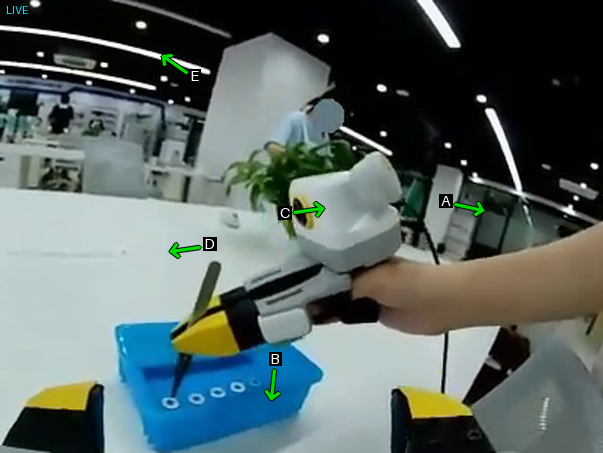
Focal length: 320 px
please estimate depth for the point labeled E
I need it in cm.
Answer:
411.1
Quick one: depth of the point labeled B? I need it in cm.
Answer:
23.6
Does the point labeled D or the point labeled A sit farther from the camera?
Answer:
point labeled A
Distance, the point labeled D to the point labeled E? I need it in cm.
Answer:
480.2
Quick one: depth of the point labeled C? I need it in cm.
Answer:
21.3
